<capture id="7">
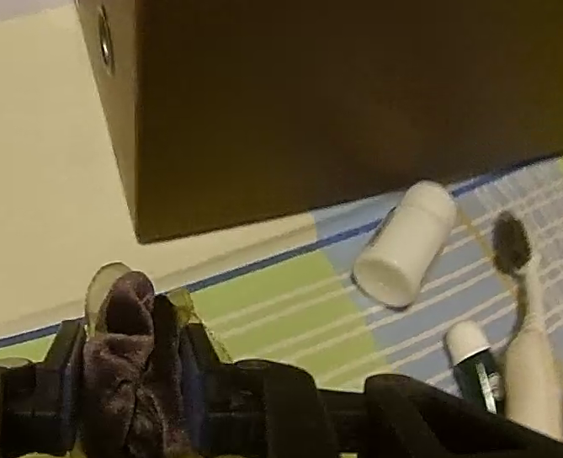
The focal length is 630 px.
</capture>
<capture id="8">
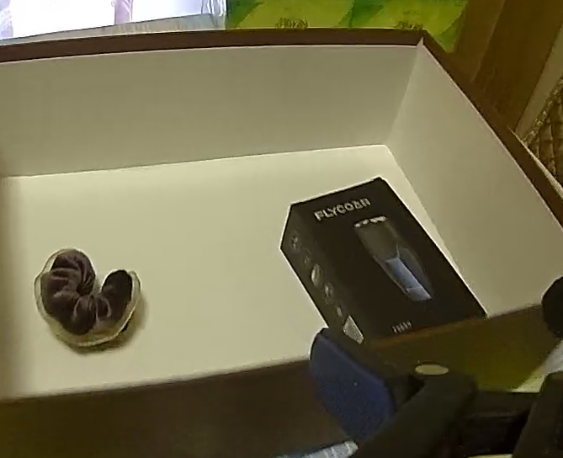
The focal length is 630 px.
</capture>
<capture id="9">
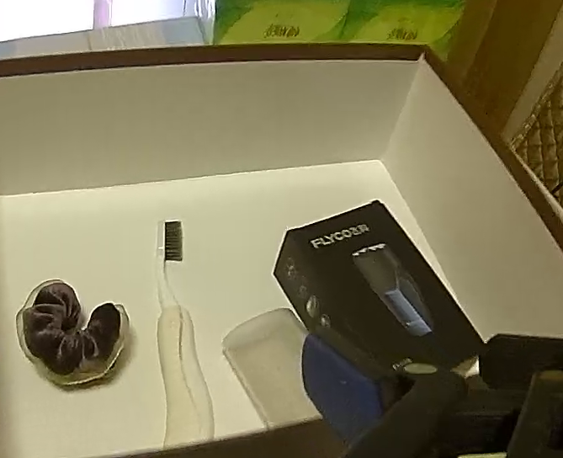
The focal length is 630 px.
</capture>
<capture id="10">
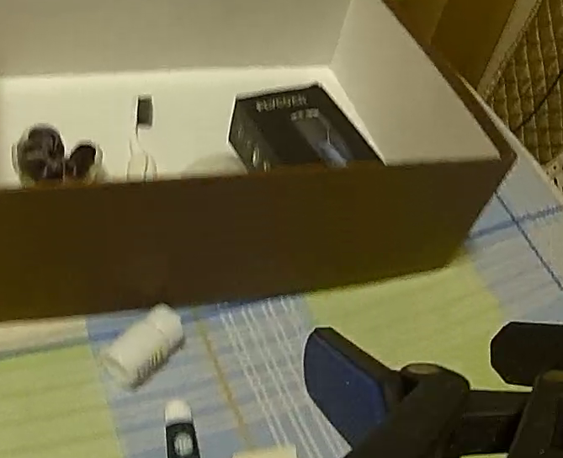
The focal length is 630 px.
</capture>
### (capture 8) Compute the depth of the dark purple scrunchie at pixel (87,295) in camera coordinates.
About 36.8 centimeters.

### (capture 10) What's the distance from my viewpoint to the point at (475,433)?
About 9.6 centimeters.

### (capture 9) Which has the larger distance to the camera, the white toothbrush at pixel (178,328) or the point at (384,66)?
The point at (384,66).

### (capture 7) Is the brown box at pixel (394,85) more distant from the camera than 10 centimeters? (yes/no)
Yes.

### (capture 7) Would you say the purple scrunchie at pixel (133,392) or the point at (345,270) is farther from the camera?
The point at (345,270).

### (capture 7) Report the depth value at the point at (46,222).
About 23.3 centimeters.

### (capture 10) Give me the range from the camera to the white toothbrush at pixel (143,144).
About 47.7 centimeters.

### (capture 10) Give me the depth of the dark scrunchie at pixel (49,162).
About 39.3 centimeters.

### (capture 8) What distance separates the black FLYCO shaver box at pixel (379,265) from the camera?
About 39.4 centimeters.

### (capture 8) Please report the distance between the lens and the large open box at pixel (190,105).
About 44.3 centimeters.

